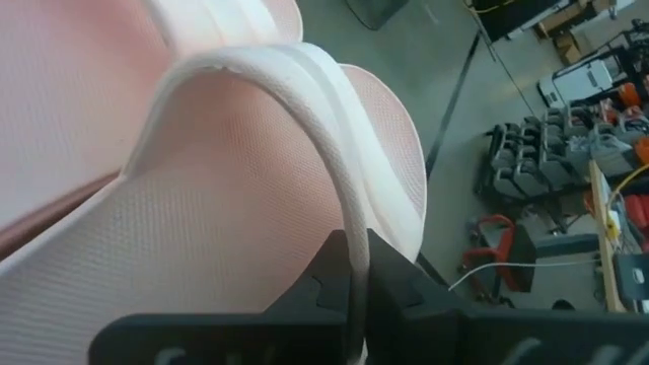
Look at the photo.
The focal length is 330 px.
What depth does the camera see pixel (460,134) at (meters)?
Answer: 2.69 m
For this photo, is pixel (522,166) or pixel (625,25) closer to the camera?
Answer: pixel (522,166)
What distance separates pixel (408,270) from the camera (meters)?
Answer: 0.08 m
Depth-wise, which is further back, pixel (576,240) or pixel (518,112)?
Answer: pixel (518,112)
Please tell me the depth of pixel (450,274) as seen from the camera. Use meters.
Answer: 2.01 m
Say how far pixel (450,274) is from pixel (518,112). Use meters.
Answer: 2.82 m
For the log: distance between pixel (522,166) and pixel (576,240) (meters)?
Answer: 0.61 m
